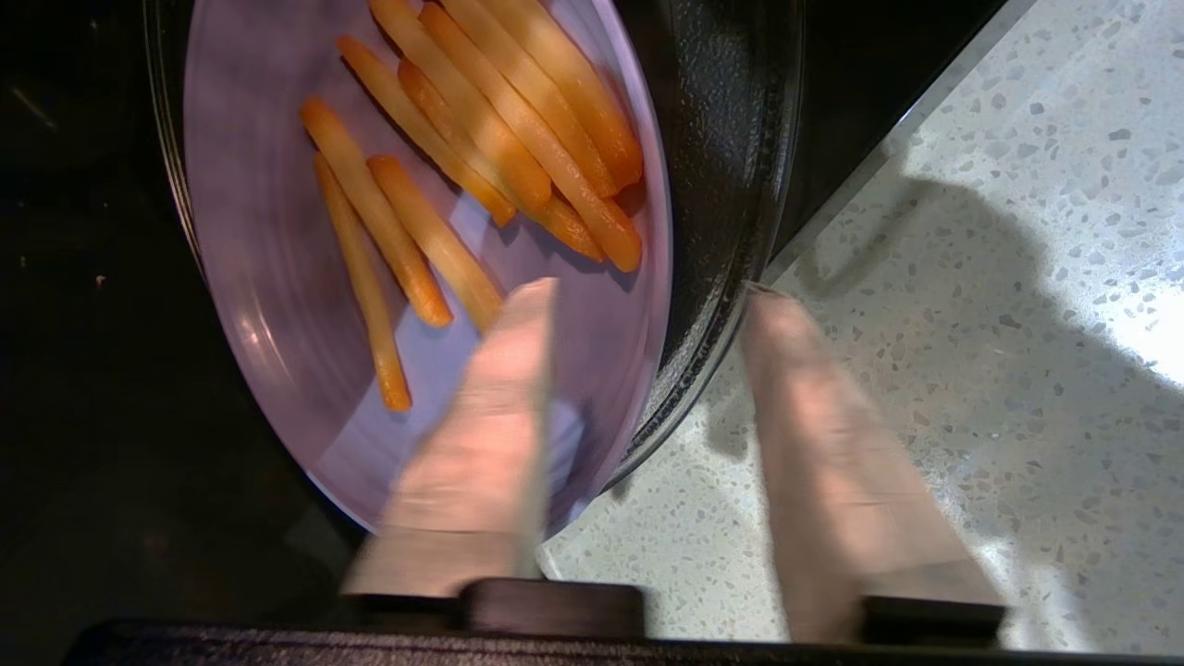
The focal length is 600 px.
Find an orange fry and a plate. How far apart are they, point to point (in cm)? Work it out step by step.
Orange fry: pixel (335, 141), depth ≈ 16.7 cm
Plate: pixel (261, 63), depth ≈ 15.8 cm
Difference across the image ≈ 2.5 cm
Depth difference = 16.7 − 15.8 = 0.9 cm
Straight-line distance = √(difference across the image² + depth difference²) = √(2.5² + 0.9²) = 2.7 cm
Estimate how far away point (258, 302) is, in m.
0.180
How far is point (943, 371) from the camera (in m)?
0.167
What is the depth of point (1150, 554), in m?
0.154
